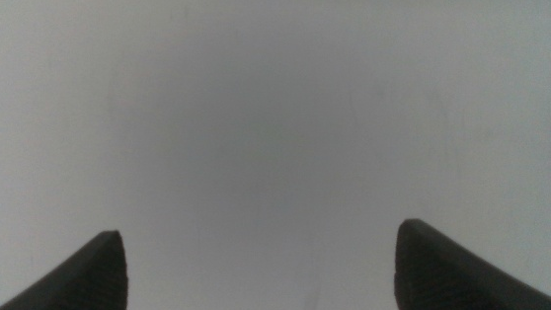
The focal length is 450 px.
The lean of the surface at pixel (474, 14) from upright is 90°.
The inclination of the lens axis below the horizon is 83°.
